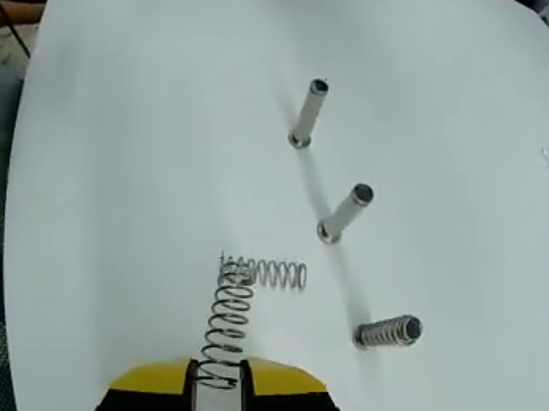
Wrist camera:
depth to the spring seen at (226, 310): 19.1cm.
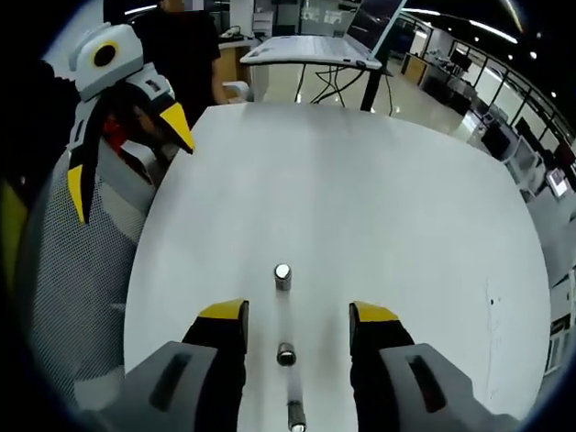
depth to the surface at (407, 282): 20.6cm.
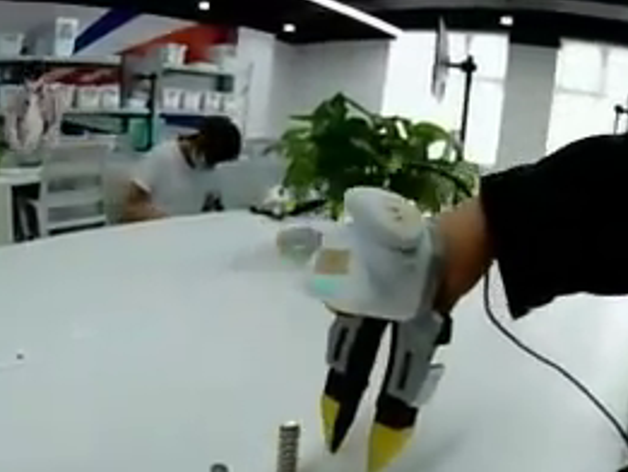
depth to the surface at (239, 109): 686.2cm.
